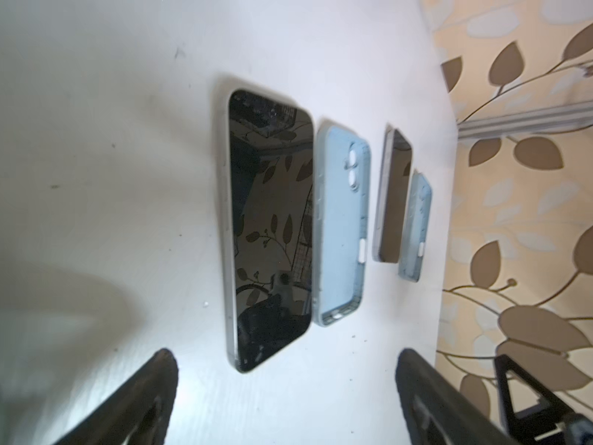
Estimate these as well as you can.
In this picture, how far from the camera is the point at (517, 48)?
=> 46.3 centimetres
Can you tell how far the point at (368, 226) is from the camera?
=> 27.1 centimetres
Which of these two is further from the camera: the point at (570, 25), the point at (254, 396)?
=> the point at (570, 25)
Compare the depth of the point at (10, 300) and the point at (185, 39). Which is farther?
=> the point at (185, 39)
